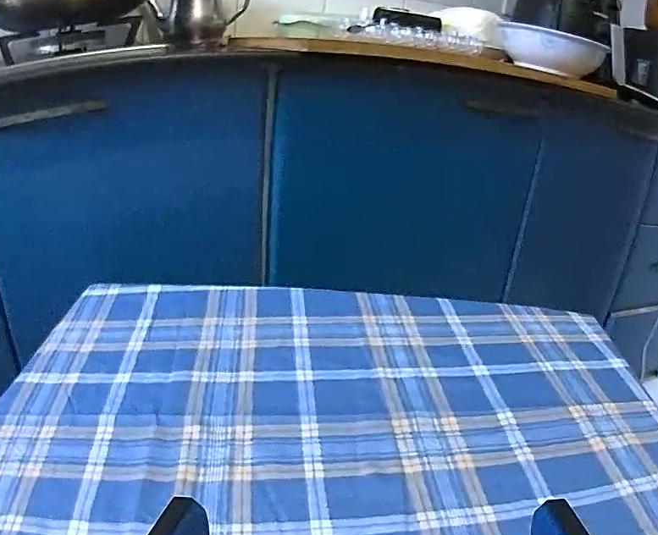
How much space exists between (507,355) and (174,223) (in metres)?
0.45

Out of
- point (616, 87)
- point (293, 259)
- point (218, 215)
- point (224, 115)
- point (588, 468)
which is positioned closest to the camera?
point (588, 468)

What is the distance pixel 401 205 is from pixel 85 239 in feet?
1.49

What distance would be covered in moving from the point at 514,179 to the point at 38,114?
0.73m

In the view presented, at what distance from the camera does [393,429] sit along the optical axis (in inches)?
14.19

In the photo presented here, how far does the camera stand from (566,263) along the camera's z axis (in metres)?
1.00

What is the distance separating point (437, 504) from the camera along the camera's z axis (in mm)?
296

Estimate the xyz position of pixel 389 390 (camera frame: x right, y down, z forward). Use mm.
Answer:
(47, 97, 401)

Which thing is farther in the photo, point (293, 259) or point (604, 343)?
point (293, 259)

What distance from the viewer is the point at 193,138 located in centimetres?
63.2

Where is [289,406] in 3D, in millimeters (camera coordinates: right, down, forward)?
(-31, 103, 380)

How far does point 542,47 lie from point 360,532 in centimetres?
81.8

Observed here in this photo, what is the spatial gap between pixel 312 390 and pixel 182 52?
0.43 meters

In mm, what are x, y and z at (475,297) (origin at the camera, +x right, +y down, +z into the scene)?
(268, 51, 935)

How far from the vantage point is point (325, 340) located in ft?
1.53

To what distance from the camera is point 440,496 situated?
0.993 feet

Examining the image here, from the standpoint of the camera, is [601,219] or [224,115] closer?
[224,115]

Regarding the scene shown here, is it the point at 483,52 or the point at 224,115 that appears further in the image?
the point at 483,52

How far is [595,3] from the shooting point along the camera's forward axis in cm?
95.6

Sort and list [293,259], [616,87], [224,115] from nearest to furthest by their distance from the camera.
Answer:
[224,115]
[293,259]
[616,87]

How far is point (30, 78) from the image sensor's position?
0.51 metres

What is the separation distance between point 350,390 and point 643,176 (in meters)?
0.93

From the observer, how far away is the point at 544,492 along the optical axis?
0.999 feet
